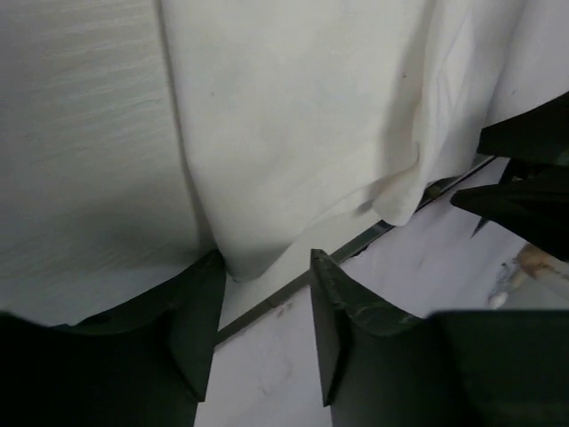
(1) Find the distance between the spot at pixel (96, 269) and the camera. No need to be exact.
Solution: Approximately 11 cm
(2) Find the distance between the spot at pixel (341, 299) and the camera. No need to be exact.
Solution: Approximately 9 cm
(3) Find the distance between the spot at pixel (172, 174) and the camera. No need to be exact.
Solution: Approximately 11 cm
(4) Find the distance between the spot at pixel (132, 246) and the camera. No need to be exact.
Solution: Approximately 12 cm
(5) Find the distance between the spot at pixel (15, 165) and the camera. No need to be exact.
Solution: Approximately 8 cm
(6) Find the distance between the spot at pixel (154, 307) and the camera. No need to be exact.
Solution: Approximately 8 cm
